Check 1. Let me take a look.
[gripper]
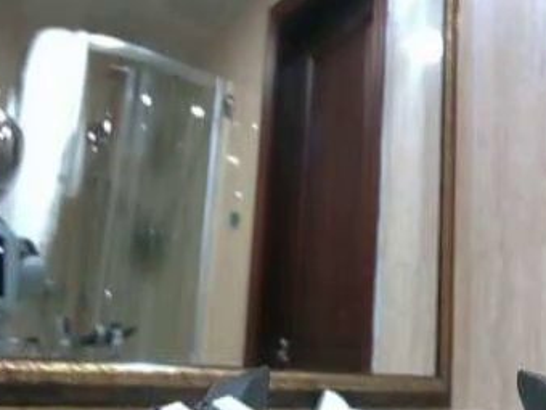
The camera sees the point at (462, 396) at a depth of 1.085 m.
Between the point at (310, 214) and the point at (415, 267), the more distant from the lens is the point at (310, 214).
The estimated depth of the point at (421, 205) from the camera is 1.232 m.
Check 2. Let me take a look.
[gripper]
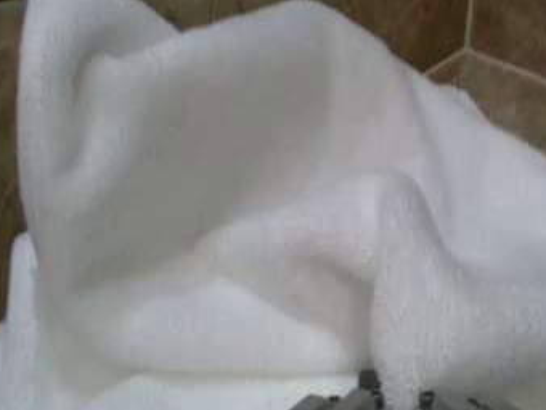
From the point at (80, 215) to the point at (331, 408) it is 0.104 m.
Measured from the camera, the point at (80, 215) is 0.198 m away.
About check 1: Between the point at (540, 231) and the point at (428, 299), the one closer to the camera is the point at (540, 231).
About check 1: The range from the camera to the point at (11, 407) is 0.689 m.
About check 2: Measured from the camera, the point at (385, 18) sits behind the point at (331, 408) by 0.269 m.
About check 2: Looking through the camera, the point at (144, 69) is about 0.204 m away.
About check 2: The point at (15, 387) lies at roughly 0.205 m from the camera.
